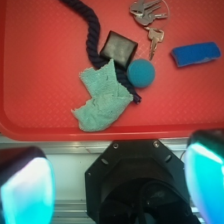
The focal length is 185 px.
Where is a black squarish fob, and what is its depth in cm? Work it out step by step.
Location: (117, 48)
Endpoints: (105, 44), (132, 57)
Size in pixels = √((132 − 105)² + (57 − 44)²) = 30 px
Physical size ≈ 4.5 cm
Distance from the camera = focal length × physical size ÷ size in pixels = 185 × 4.5 ÷ 30 = 27.8 cm
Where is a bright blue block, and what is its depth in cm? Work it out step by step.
Location: (195, 53)
Endpoints: (173, 58), (220, 49)
Size in pixels = √((220 − 173)² + (58 − 49)²) = 48 px
Physical size ≈ 7.4 cm
Distance from the camera = focal length × physical size ÷ size in pixels = 185 × 7.4 ÷ 48 = 28.5 cm
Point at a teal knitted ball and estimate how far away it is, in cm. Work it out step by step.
Location: (141, 73)
Endpoints: (126, 73), (155, 73)
Size in pixels = 155 − 126 = 29 px
Physical size ≈ 4.0 cm
Distance from the camera = focal length × physical size ÷ size in pixels = 185 × 4.0 ÷ 29 = 25.5 cm
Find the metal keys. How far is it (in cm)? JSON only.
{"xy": [147, 9], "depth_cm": 29.4}
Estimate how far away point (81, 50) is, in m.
0.289
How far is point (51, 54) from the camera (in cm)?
28.7
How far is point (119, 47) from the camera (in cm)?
26.7
